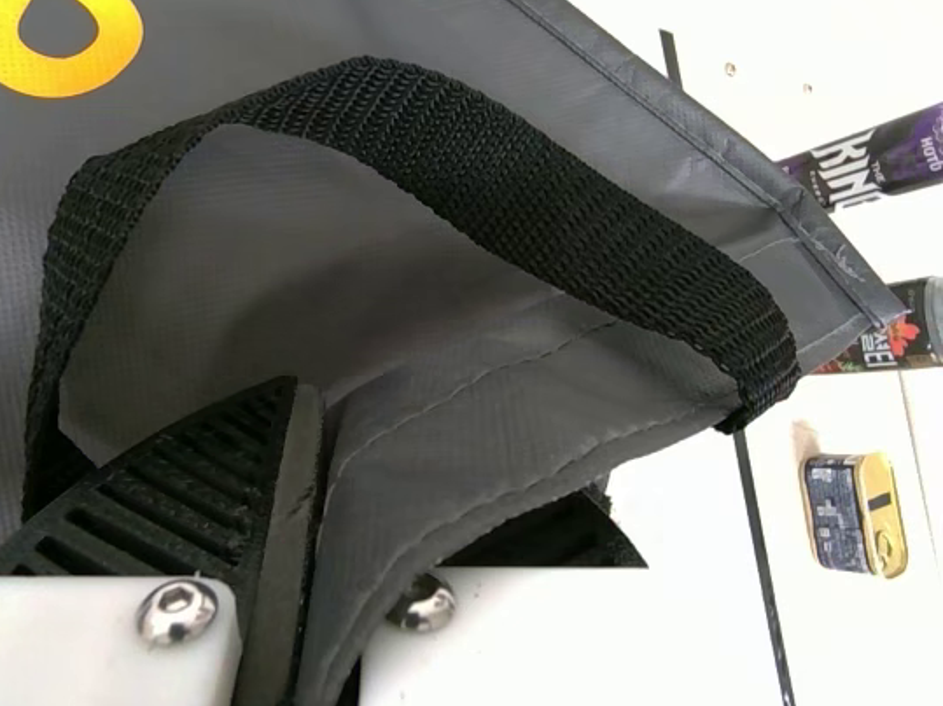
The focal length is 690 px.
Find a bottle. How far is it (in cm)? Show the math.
Pixel: (891, 159)
Endpoints: (861, 133), (883, 194)
Size in the image = √((883 - 861)² + (194 - 133)²) = 65 px
Real size ≈ 4.9 cm
Distance from the camera = focal length × real size / size in the image = 690 × 4.9 / 65 = 52.0 cm
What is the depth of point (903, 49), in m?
0.661
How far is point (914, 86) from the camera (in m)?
0.670
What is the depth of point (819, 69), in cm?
67.2
